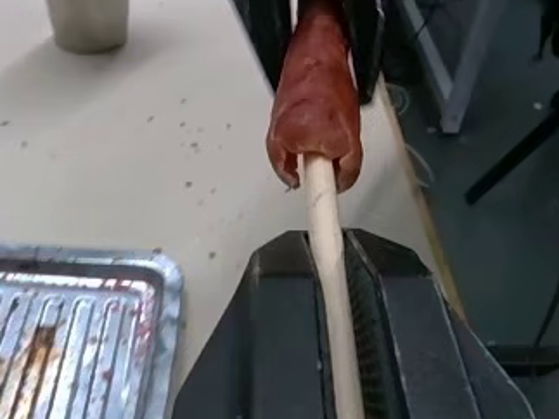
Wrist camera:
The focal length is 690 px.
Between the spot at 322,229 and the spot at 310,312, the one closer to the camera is the spot at 310,312.
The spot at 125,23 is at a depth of 0.430 m.
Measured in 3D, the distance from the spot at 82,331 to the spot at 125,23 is 0.239 m.
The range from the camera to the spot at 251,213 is 0.324 m.
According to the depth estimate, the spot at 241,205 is 0.328 m from the camera.
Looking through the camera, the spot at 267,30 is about 0.158 m away.
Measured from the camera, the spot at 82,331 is 0.257 m away.
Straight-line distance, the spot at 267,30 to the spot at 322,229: 0.075 m.
